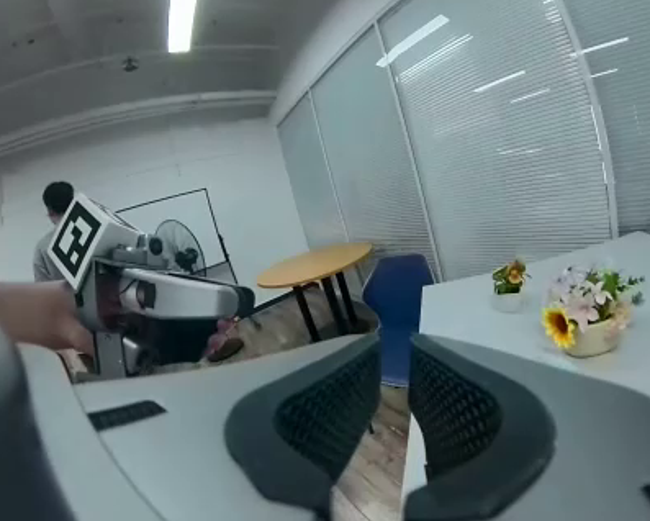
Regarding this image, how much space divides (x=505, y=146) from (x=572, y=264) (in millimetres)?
712

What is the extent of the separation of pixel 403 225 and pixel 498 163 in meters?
0.924

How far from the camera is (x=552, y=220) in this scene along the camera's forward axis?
88.2 cm

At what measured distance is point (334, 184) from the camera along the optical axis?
2.516 m

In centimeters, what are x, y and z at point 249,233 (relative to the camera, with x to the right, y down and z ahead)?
(-101.7, -34.3, 343.0)

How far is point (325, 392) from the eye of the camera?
8.0 centimetres

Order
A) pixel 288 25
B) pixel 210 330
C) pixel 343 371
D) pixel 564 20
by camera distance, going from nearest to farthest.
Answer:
pixel 343 371, pixel 210 330, pixel 564 20, pixel 288 25

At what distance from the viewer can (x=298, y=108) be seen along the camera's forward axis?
8.702 feet

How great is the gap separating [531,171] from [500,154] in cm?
19.3

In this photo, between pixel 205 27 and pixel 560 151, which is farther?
pixel 205 27

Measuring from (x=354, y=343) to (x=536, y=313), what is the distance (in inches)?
27.83

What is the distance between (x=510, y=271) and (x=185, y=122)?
3.788 metres

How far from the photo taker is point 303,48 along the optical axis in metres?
2.140

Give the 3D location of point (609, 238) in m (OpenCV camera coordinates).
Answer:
(1.267, -0.040, 0.656)

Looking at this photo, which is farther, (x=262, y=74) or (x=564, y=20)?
(x=262, y=74)

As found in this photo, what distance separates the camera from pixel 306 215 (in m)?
3.396

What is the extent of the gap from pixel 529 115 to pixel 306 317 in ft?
7.607

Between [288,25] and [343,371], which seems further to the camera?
[288,25]

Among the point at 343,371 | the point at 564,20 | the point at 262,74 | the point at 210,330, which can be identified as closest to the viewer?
the point at 343,371

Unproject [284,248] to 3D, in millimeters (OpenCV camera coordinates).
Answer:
(-583, -168, 3649)

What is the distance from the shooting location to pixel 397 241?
2009mm

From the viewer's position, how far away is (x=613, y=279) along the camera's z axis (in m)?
0.283

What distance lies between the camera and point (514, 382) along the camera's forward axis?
2.32 inches
